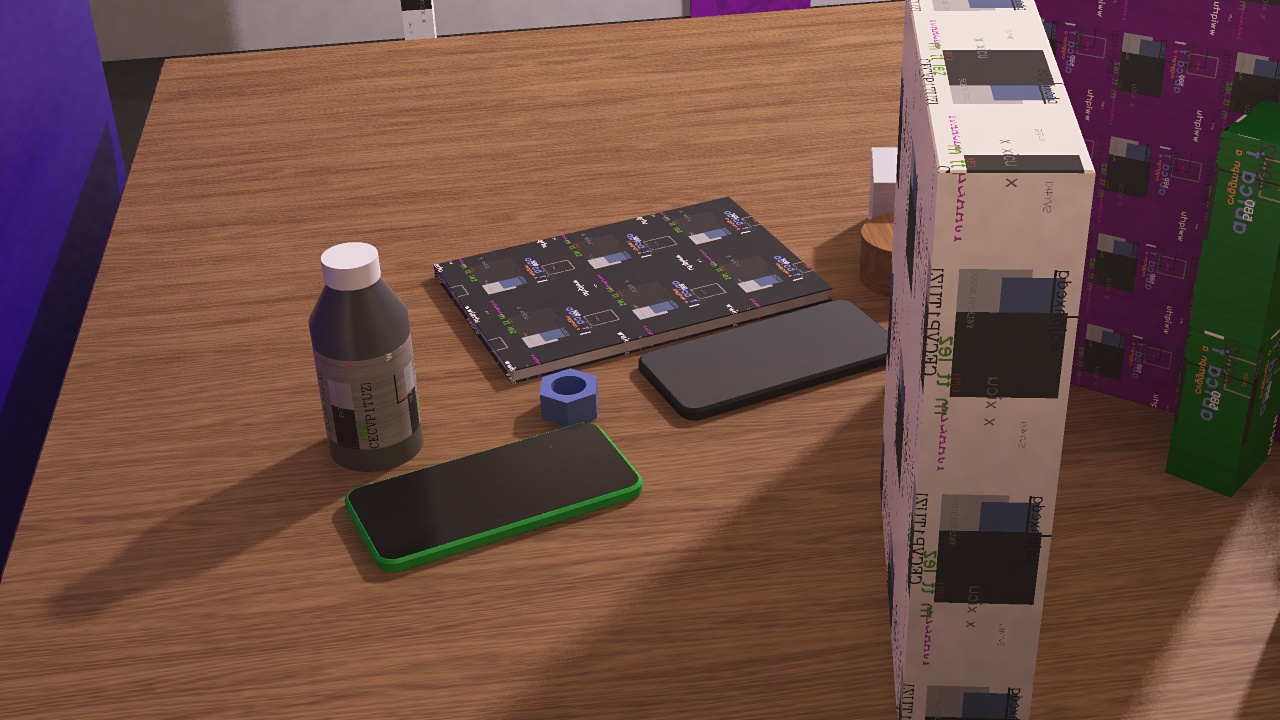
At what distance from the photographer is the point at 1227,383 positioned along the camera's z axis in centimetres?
84.2

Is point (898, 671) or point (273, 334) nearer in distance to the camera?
point (898, 671)

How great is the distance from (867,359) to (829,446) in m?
0.084

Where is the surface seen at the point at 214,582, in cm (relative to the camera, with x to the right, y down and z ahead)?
(-21.6, 11.3, 84.0)

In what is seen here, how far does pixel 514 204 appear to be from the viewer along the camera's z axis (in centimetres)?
119.5

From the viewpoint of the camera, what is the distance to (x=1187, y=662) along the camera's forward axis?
2.512 feet

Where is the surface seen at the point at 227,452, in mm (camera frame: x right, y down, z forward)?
(-234, 53, 939)

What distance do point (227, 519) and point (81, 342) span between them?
233mm

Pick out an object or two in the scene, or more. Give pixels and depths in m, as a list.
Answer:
- phone (490,496): 0.880 m
- box (1234,316): 0.823 m

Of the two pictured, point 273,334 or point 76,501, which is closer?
point 76,501

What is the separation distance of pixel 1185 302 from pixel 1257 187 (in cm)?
12.8

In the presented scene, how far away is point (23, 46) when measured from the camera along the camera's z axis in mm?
1212

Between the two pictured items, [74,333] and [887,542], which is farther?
[74,333]

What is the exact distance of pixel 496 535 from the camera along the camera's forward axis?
85.7 centimetres

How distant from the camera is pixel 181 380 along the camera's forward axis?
39.62 inches

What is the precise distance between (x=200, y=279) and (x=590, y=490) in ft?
1.239

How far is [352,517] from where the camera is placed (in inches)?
34.39

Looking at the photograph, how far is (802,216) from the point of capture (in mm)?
1164
